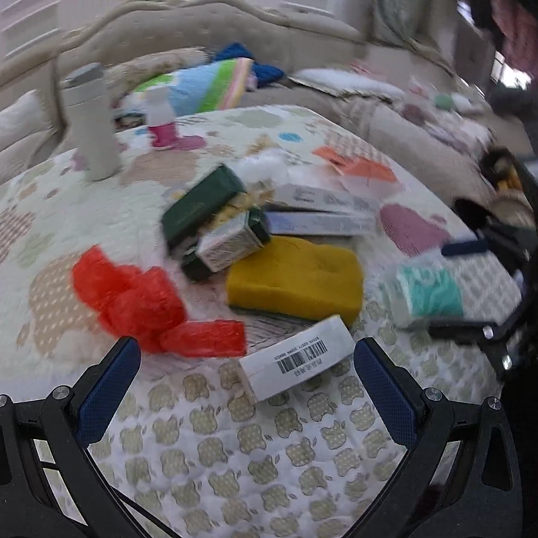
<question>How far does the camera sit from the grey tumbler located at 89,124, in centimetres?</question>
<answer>24.3 cm from the camera.</answer>
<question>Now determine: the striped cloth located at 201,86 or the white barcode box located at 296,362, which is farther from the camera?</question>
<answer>It's the striped cloth.</answer>
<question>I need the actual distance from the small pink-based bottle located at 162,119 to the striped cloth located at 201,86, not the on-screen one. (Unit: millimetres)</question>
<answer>Estimated: 688 mm.</answer>
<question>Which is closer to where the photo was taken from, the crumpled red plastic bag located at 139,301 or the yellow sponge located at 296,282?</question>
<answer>The crumpled red plastic bag sits closer.</answer>
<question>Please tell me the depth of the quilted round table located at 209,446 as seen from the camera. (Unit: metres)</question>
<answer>Roughly 0.128 m from the viewpoint.</answer>
